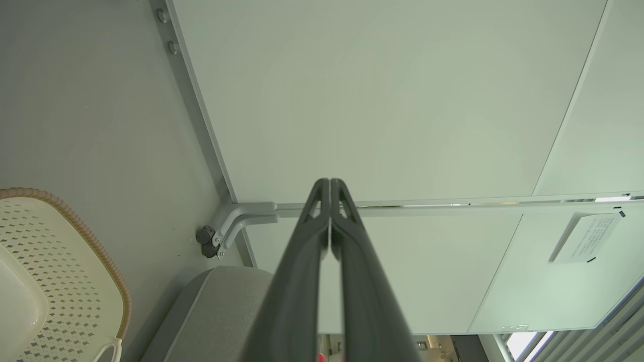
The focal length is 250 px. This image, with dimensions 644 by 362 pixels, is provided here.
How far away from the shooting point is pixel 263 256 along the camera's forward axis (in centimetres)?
116.1

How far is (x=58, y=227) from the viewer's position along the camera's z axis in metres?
0.329

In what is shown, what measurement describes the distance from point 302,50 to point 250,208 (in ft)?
2.035

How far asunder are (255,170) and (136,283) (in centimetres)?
47.8

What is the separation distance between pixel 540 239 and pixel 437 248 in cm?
42.9

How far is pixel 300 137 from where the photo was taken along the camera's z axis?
0.826 metres

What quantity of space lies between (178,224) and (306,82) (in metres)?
0.588

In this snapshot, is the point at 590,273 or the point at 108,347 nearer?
the point at 108,347

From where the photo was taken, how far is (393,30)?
639 millimetres

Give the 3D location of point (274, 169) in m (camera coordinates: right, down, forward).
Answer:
(-0.175, -0.015, 0.903)

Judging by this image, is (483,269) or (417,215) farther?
(483,269)

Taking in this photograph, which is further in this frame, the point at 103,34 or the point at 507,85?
the point at 507,85

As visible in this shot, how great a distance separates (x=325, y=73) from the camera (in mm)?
711

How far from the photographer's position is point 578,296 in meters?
1.222

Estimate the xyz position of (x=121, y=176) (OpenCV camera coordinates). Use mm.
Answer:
(-471, 7, 562)

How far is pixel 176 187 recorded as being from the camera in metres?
0.750

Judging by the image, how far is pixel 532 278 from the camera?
1152 mm
